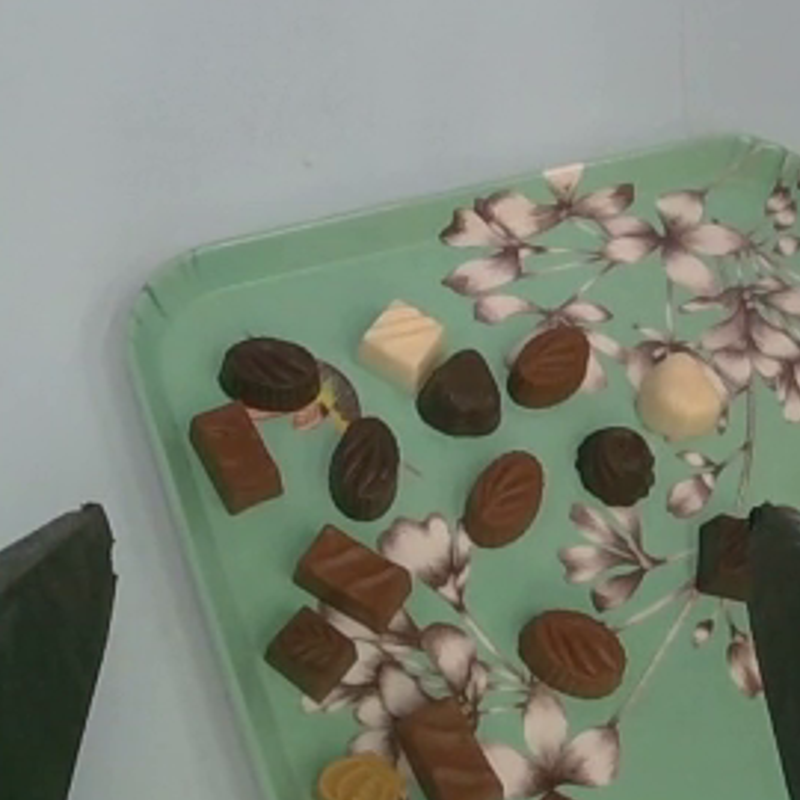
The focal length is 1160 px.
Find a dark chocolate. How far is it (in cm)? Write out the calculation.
Pixel: (229, 445)
Edge pixels: (209, 409), (258, 501)
Size in the image = √((258 - 209)² + (501 - 409)²) = 104 px
Physical size ≈ 3.6 cm
Depth = focal length × physical size / size in the image = 1160 × 3.6 / 104 = 40.2 cm
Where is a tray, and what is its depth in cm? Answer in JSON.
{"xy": [715, 247], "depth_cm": 48.9}
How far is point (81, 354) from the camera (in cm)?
41.8
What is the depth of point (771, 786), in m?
0.370
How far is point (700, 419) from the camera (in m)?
0.427
